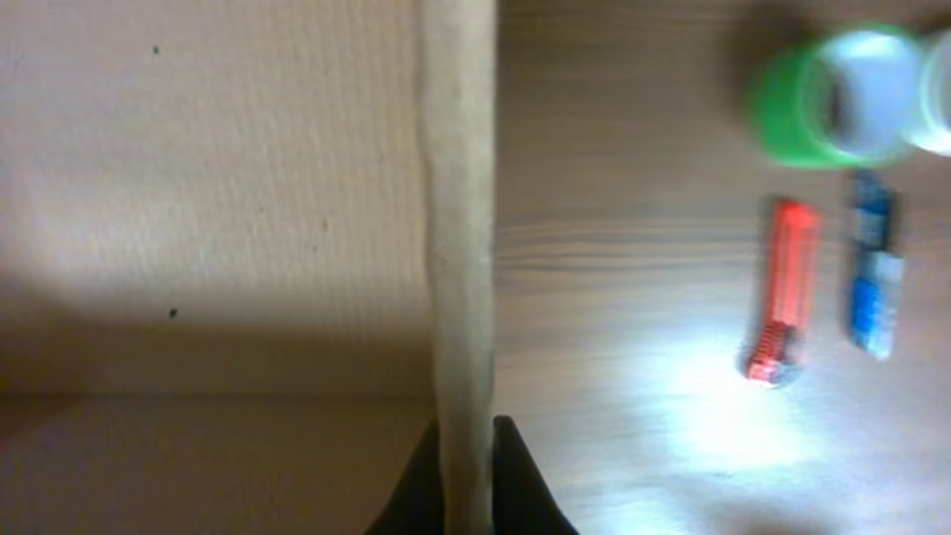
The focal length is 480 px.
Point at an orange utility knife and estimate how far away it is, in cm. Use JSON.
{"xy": [774, 364], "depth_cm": 39.4}
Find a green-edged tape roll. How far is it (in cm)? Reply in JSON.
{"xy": [856, 69], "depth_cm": 34.6}
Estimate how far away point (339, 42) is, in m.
0.13
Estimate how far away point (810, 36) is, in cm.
35.5
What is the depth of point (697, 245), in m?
0.37
